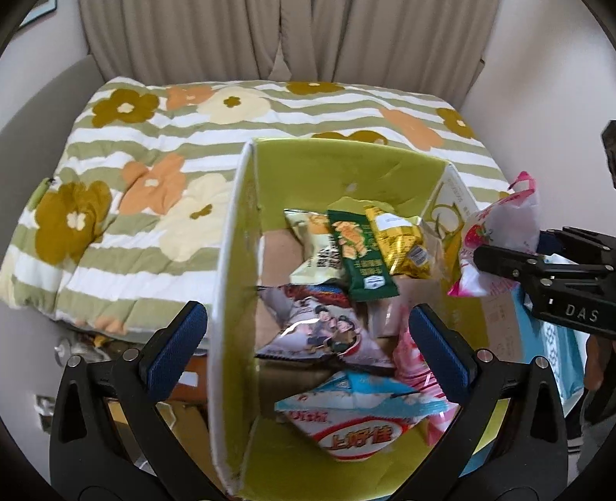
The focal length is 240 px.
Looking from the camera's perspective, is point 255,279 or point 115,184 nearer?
point 255,279

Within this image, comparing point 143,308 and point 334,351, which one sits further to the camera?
point 143,308

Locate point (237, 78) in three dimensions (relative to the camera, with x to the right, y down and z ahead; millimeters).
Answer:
(-374, -897, 986)

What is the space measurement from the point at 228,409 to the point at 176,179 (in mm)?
633

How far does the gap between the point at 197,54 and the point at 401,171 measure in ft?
4.05

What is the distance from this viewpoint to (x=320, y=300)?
0.19 meters

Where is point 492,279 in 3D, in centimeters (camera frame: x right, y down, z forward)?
(13.3, 2.3, 13.4)

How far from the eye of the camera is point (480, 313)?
201 millimetres

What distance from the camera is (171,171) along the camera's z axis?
0.59 metres

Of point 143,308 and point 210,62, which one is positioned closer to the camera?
point 143,308

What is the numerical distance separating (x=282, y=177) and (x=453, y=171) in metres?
0.21

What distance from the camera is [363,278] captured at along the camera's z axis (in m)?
0.21

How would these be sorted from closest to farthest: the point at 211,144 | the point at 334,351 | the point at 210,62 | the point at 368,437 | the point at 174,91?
the point at 368,437 → the point at 334,351 → the point at 211,144 → the point at 174,91 → the point at 210,62

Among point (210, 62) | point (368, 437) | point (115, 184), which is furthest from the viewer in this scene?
point (210, 62)

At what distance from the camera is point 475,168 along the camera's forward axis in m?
0.75

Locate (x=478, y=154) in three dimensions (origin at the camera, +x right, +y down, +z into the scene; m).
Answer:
(0.768, -0.421, 0.812)

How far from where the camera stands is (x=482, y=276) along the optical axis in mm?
139

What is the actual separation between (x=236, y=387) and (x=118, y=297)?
1.480ft

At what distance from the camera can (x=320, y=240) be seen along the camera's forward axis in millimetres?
229

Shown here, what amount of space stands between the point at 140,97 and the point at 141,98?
0.01 meters

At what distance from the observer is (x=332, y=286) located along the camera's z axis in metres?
0.22

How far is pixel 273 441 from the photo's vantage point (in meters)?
0.16

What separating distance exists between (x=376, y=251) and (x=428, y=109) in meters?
1.14
